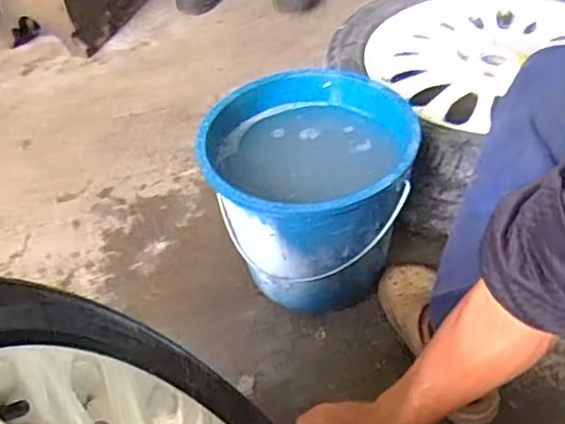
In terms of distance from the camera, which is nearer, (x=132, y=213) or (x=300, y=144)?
(x=300, y=144)

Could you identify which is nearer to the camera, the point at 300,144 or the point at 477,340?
the point at 477,340

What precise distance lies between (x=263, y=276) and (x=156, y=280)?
0.727ft

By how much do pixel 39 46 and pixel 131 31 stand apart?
0.249 meters

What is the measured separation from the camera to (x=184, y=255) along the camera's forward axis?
1.034m

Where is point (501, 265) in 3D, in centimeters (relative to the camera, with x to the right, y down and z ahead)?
(15.5, 3.8, 41.9)

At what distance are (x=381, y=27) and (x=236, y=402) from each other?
2.641 ft

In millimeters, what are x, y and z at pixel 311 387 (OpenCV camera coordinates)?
(41, 247, 842)

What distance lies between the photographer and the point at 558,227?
0.382 meters

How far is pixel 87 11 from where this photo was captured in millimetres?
1603

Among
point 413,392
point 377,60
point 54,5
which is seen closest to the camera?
point 413,392

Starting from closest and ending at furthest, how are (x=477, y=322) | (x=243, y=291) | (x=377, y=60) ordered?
(x=477, y=322), (x=243, y=291), (x=377, y=60)

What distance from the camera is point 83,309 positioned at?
19.48 inches

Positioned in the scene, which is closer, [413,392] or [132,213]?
[413,392]

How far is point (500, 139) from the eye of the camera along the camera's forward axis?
587 millimetres

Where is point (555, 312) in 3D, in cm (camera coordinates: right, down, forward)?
(18.7, 6.9, 40.5)

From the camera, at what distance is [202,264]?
101.8 cm

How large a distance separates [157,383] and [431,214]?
550mm

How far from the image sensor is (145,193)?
1176mm

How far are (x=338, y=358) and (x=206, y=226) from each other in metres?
0.359

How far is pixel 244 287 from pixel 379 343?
238 millimetres

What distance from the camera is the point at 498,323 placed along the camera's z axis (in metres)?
0.447

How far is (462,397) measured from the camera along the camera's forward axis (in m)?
0.494
